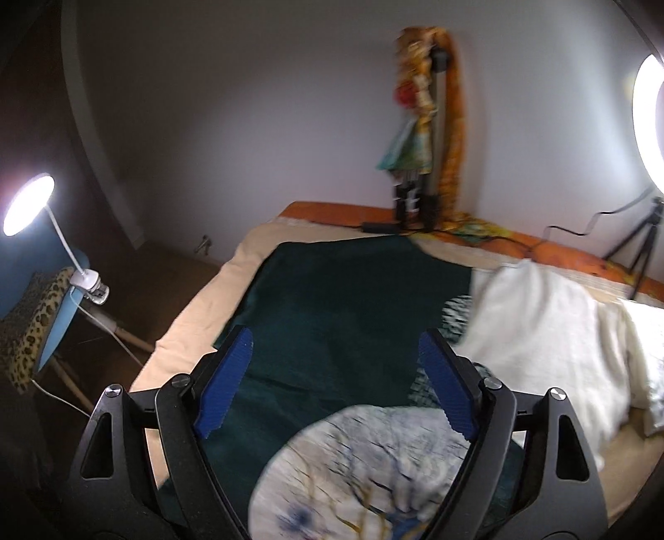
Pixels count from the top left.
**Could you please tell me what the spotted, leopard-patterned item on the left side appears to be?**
A cushion or piece of fabric

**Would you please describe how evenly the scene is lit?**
Unevenly, with dark areas on the left

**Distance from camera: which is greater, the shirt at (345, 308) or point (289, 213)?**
point (289, 213)

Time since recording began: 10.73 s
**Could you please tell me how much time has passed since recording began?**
10.73 s

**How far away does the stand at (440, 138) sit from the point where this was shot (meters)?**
0.300 m

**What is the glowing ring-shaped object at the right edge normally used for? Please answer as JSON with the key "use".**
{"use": "providing light"}

